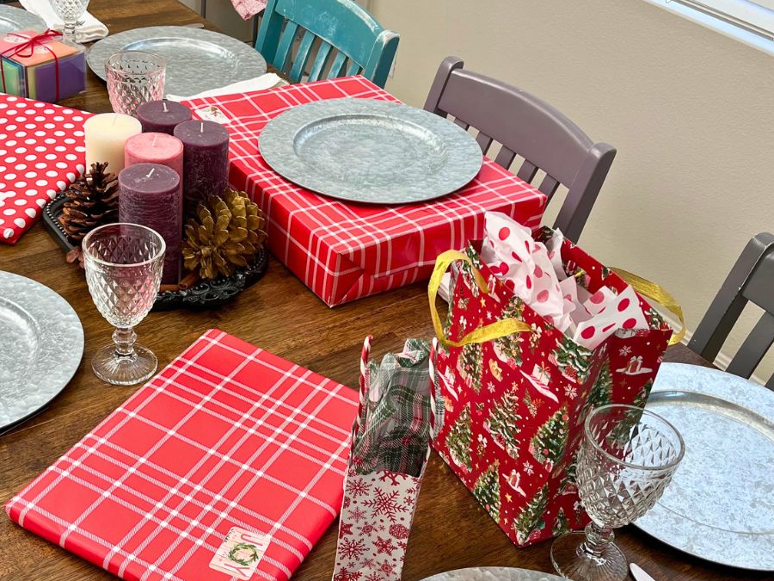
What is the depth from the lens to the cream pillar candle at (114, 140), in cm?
120.5
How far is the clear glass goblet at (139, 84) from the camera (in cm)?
138.8
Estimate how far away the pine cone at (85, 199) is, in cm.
119.9
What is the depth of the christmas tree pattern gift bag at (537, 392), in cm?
86.4
